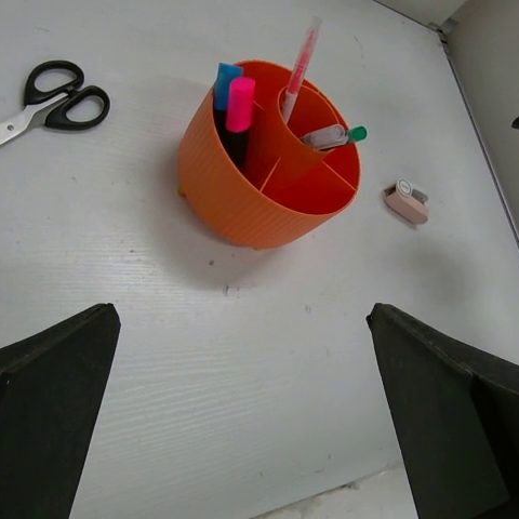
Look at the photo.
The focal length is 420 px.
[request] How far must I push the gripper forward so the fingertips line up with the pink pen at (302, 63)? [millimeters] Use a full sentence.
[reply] The approach depth from the fingertips to the pink pen at (302, 63) is about 225 mm.
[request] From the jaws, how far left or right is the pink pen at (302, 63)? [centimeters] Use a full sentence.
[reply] The lateral move that lines the hand up with the pink pen at (302, 63) is 3.7 cm right.
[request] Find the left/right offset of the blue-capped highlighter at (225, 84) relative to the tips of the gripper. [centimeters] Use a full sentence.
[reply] The left/right gap between the gripper fingers and the blue-capped highlighter at (225, 84) measures 1.9 cm left.
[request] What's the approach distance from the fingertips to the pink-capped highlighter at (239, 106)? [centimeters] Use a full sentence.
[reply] The gripper's remaining advance to be level with the pink-capped highlighter at (239, 106) is 19.4 cm.
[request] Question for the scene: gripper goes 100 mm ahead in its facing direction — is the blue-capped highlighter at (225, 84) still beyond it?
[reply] yes
